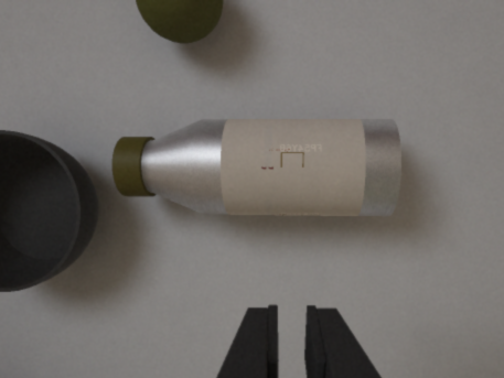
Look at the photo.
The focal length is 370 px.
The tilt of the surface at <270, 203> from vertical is 42 deg.
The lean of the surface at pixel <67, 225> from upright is 90 deg.
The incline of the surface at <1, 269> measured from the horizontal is 74 deg.
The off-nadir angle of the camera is 7 deg.
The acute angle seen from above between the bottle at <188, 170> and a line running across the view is 0 deg.
